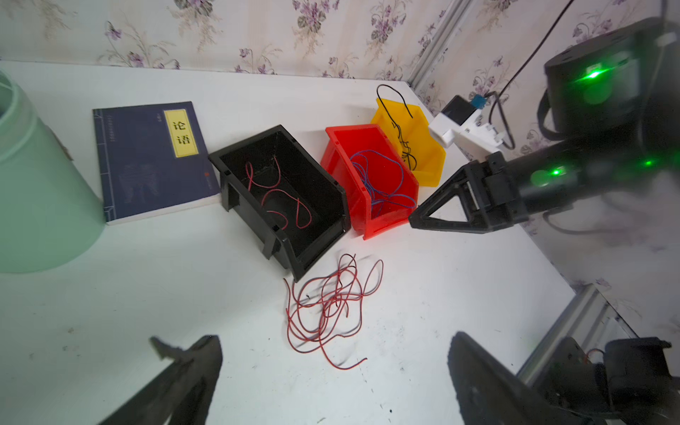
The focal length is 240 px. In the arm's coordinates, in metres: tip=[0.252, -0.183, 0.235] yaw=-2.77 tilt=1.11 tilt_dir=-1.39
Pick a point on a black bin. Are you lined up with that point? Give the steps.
Black bin: pixel (331, 217)
Spot straight below the gripper: (265, 372)
Gap right in the picture ≈ 0.068 m
Gap up in the picture ≈ 0.194 m
Picture right, in the arm's axes = (cos(yaw), sin(yaw)) = (cos(-2.77), sin(-2.77)) = (-0.932, -0.363)
Picture up, in the arm's axes = (-sin(yaw), cos(yaw)) = (0.363, -0.932)
Move = gap right · picture right + gap up · picture up = 0.068 · (-0.932, -0.363) + 0.194 · (0.363, -0.932) = (0.007, -0.205) m
Target = tip + move = (0.252, -0.183) + (0.007, -0.205) = (0.259, -0.388) m
Distance to move = √(0.007² + (-0.205)²) = 0.205 m
Lined up (within 0.02 m)? 0.205 ≥ 0.02, so no
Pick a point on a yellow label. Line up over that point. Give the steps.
Yellow label: pixel (185, 146)
Spot straight below the gripper: (265, 372)
Gap right in the picture ≈ -0.165 m
Gap up in the picture ≈ 0.269 m
Picture right, in the arm's axes = (cos(yaw), sin(yaw)) = (cos(-2.77), sin(-2.77)) = (-0.932, -0.363)
Picture up, in the arm's axes = (-sin(yaw), cos(yaw)) = (0.363, -0.932)
Move = gap right · picture right + gap up · picture up = -0.165 · (-0.932, -0.363) + 0.269 · (0.363, -0.932) = (0.251, -0.191) m
Target = tip + move = (0.252, -0.183) + (0.251, -0.191) = (0.503, -0.374) m
Distance to move = √(0.251² + (-0.191)²) = 0.315 m
Lined up before the move (within 0.02 m)? 0.315 ≥ 0.02, so no
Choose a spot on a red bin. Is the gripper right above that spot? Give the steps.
Red bin: pixel (369, 213)
Spot straight below the gripper: (265, 372)
Gap right in the picture ≈ 0.115 m
Gap up in the picture ≈ 0.189 m
Picture right, in the arm's axes = (cos(yaw), sin(yaw)) = (cos(-2.77), sin(-2.77)) = (-0.932, -0.363)
Picture up, in the arm's axes = (-sin(yaw), cos(yaw)) = (0.363, -0.932)
Move = gap right · picture right + gap up · picture up = 0.115 · (-0.932, -0.363) + 0.189 · (0.363, -0.932) = (-0.039, -0.218) m
Target = tip + move = (0.252, -0.183) + (-0.039, -0.218) = (0.213, -0.401) m
Distance to move = √((-0.039)² + (-0.218)²) = 0.221 m
Lined up (within 0.02 m)? 0.221 ≥ 0.02, so no
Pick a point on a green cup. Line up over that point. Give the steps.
Green cup: pixel (64, 202)
Spot straight below the gripper: (265, 372)
Gap right in the picture ≈ -0.213 m
Gap up in the picture ≈ 0.120 m
Picture right, in the arm's axes = (cos(yaw), sin(yaw)) = (cos(-2.77), sin(-2.77)) = (-0.932, -0.363)
Picture up, in the arm's axes = (-sin(yaw), cos(yaw)) = (0.363, -0.932)
Move = gap right · picture right + gap up · picture up = -0.213 · (-0.932, -0.363) + 0.120 · (0.363, -0.932) = (0.242, -0.035) m
Target = tip + move = (0.252, -0.183) + (0.242, -0.035) = (0.494, -0.218) m
Distance to move = √(0.242² + (-0.035)²) = 0.245 m
Lined up before the move (within 0.02 m)? 0.245 ≥ 0.02, so no
